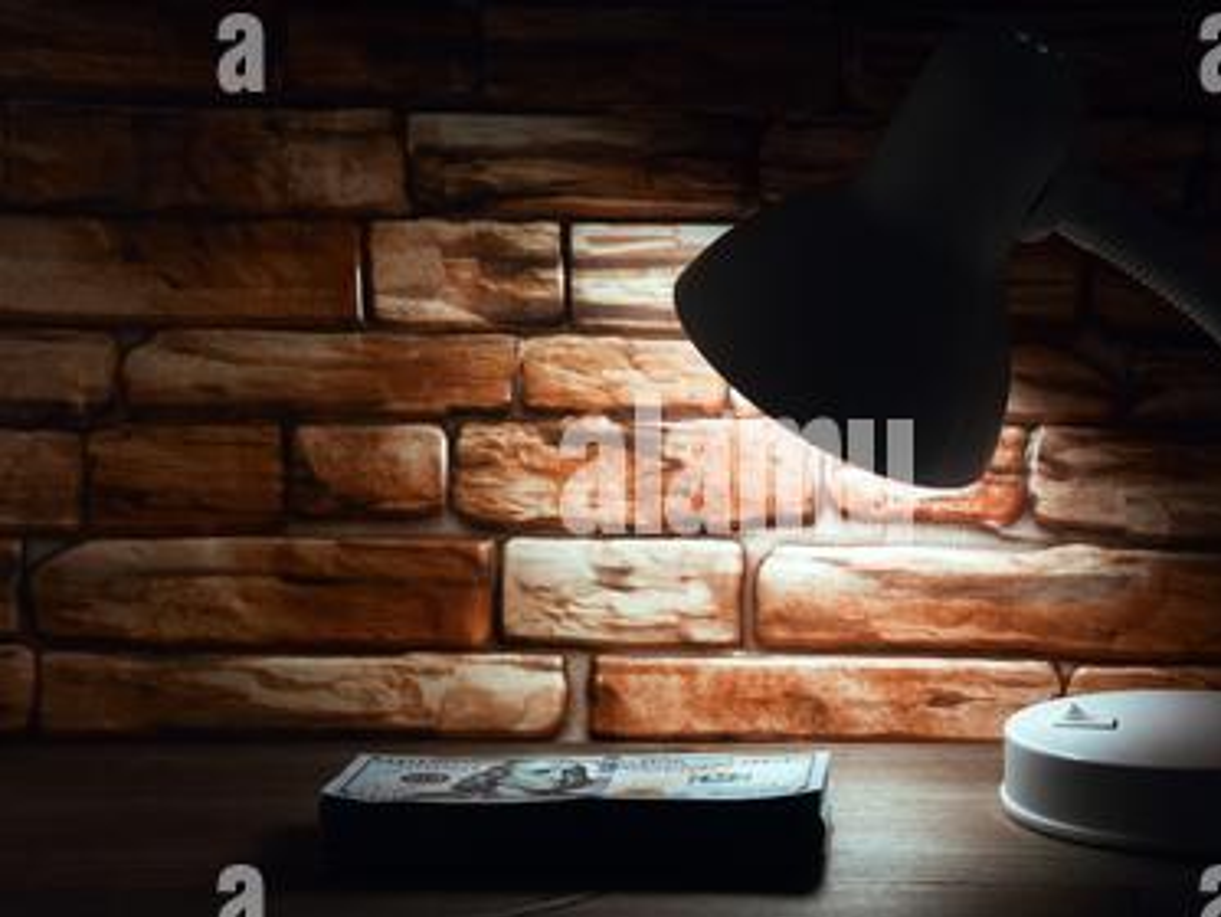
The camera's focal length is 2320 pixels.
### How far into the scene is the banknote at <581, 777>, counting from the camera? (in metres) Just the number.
0.778

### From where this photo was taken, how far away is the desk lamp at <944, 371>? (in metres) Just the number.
0.678

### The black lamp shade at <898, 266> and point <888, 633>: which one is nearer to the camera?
black lamp shade at <898, 266>

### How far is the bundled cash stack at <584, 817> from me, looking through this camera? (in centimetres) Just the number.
73.8

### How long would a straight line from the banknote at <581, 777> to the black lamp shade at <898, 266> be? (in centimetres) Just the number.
21.3

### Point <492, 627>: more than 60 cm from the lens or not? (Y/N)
Y

